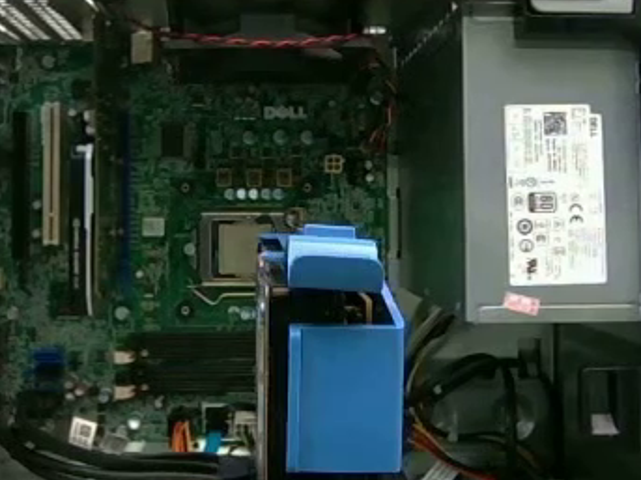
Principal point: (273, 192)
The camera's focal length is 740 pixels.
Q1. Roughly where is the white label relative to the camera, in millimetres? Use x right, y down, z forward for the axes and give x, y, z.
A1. (120, -4, 317)

